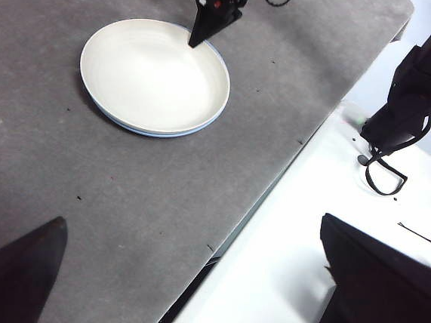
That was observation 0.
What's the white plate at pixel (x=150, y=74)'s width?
The white plate at pixel (x=150, y=74): about 20.6 cm.
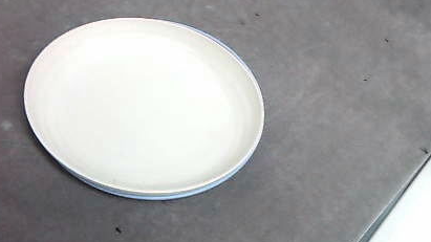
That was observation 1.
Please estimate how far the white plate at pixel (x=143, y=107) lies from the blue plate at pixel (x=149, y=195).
That's roughly 9.5 cm.
